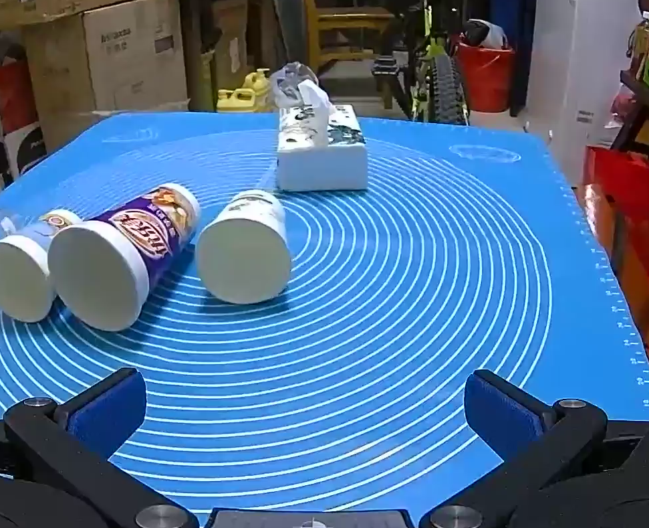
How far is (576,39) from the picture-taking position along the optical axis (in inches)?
49.17

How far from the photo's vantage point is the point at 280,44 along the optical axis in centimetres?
212.1

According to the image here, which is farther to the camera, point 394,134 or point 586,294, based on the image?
point 394,134

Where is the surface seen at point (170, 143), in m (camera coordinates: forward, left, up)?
(0.638, 0.207, 0.162)

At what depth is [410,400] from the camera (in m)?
0.287

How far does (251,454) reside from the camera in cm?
25.7

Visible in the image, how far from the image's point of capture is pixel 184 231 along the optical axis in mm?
384

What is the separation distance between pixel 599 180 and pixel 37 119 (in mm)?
1457

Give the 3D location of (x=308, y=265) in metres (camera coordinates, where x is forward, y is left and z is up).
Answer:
(0.404, 0.013, -0.001)

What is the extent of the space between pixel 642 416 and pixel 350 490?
191 millimetres

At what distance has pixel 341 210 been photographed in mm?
476

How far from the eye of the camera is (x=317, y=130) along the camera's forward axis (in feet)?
1.632

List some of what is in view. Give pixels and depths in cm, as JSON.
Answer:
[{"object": "purple cup", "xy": [121, 257], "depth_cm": 29.9}, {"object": "white cup", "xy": [244, 247], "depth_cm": 33.9}, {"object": "blue-printed cup", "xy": [21, 267], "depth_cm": 31.7}]

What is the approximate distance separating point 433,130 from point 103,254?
0.502m

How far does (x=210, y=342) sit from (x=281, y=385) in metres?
0.063

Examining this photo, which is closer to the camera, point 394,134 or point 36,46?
point 394,134

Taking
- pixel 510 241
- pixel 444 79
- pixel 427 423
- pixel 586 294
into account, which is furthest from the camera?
pixel 444 79

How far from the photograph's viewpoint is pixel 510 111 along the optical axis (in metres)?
2.110
